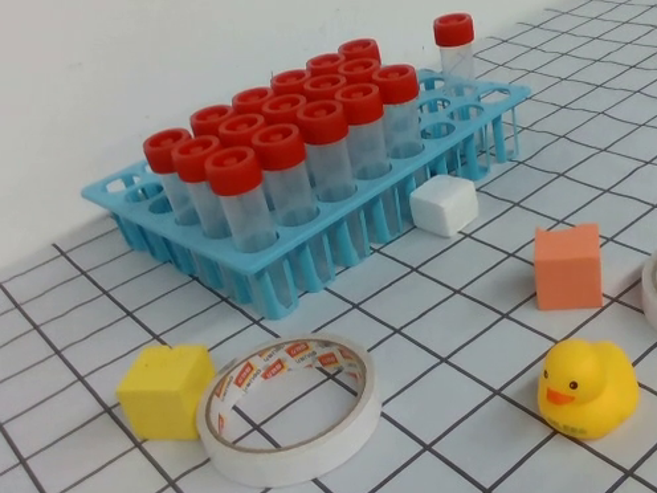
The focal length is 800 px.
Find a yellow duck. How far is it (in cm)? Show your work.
Position in the image: (586, 388)
Opposite edges: (537, 390), (639, 390)
Size in the image = 639 - 537 = 102 px
Physical size ≈ 5.1 cm
Distance from the camera = focal length × physical size / size in the image = 800 × 5.1 / 102 = 40.0 cm
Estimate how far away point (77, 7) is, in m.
0.60
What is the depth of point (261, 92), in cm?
54.4
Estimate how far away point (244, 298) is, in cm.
52.3
